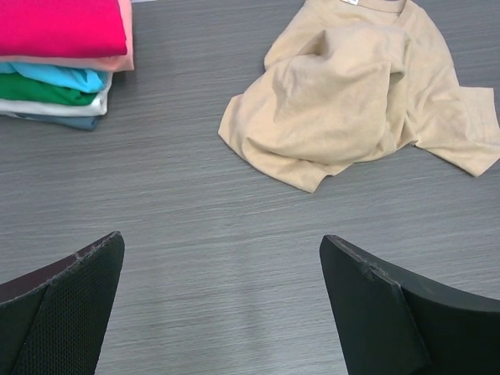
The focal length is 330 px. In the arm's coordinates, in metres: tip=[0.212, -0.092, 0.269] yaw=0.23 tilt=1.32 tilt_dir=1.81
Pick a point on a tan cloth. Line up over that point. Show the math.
Tan cloth: at (359, 84)
Where the gripper would land: (233, 313)
Error right in the picture ≈ 0.156 m
Error up in the picture ≈ 0.252 m
Picture right, in the arm's axes = (cos(yaw), sin(yaw)) = (cos(0.23), sin(0.23)) = (0.974, 0.228)
Picture up, in the arm's axes = (-sin(yaw), cos(yaw)) = (-0.228, 0.974)
Move = error right × picture right + error up × picture up = 0.156 × (0.974, 0.228) + 0.252 × (-0.228, 0.974) = (0.094, 0.281) m
Target = tip + move = (0.212, -0.092) + (0.094, 0.281) = (0.306, 0.189) m
Distance to move = √(0.094² + 0.281²) = 0.296 m
Lined up to begin with (within 0.02 m)? 0.296 ≥ 0.02, so no
